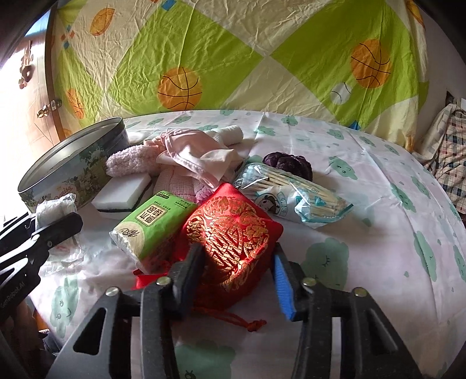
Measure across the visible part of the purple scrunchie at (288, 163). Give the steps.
True span ≈ 5.6 cm
Opposite edges: (267, 154), (312, 171)
Span in pixels = √((312 − 267)² + (171 − 154)²) = 48 px
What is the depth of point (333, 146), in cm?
29.7
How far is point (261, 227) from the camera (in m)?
0.11
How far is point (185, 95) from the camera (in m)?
0.44
